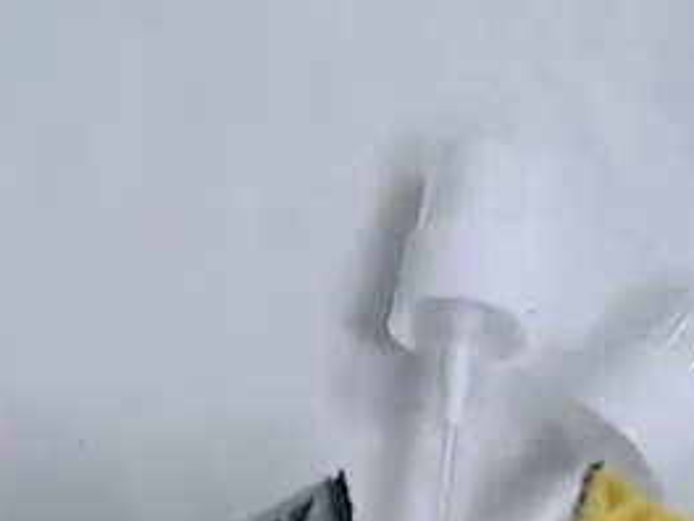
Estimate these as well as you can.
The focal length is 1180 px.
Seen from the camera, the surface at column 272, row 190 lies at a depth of 27.7cm.
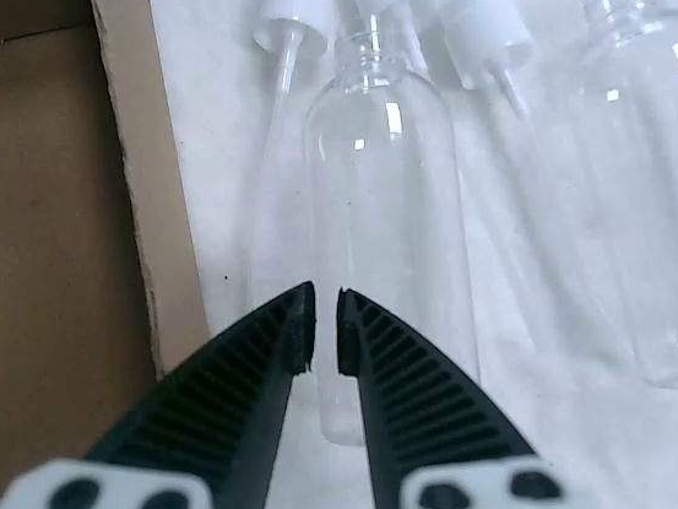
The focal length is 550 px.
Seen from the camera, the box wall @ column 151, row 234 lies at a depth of 13.1cm.
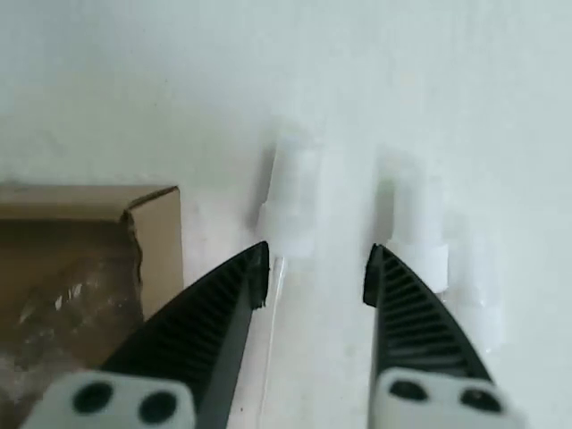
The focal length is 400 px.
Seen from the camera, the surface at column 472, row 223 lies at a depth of 17.1cm.
